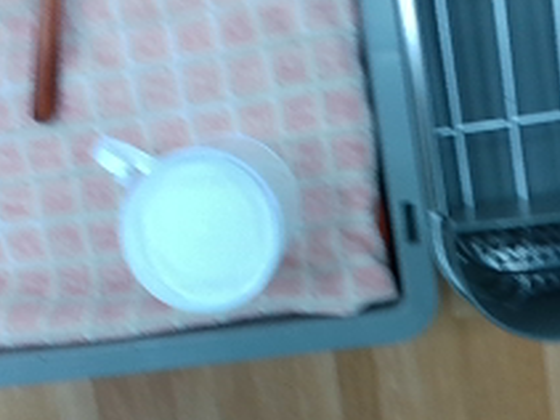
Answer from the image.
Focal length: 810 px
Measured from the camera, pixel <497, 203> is 437 mm away.
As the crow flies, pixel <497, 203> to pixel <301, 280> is 119 mm.
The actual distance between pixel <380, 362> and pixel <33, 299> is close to 218 mm.
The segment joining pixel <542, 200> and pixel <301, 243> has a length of 130 mm.
